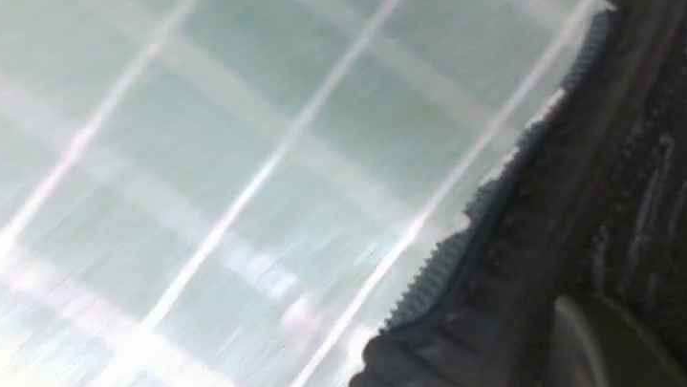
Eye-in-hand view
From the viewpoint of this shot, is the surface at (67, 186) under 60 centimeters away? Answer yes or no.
Yes.

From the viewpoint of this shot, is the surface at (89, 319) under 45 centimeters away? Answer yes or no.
Yes.

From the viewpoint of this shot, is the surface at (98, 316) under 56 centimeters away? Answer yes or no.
Yes.

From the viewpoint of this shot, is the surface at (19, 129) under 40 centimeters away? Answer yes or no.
Yes.

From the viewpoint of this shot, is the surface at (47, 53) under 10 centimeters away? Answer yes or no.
No.

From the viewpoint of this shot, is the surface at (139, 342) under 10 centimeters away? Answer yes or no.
No.

